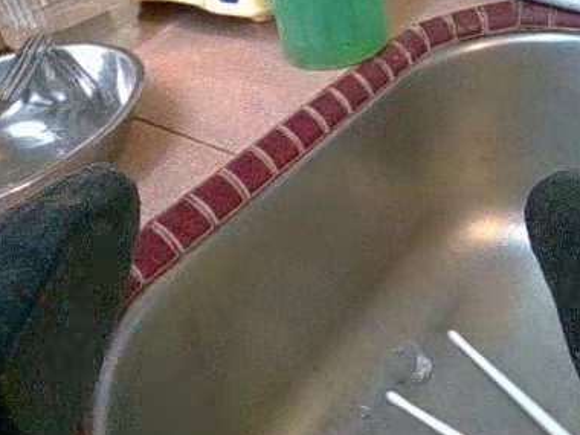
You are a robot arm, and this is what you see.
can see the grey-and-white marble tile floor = false
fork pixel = [29, 72]
